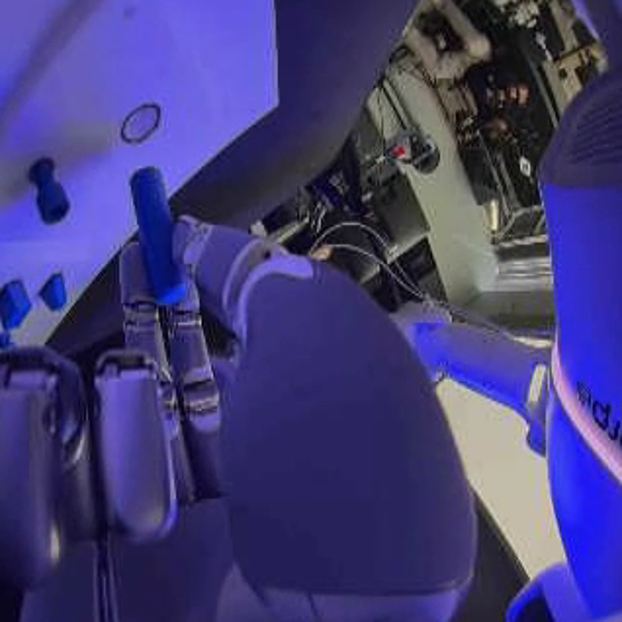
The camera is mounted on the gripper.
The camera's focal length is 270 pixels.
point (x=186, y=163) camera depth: 17.0 cm
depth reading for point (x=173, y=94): 10.4 cm
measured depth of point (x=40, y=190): 6.3 cm
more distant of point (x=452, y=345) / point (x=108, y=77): point (x=452, y=345)
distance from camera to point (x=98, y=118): 7.4 cm
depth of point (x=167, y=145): 13.4 cm
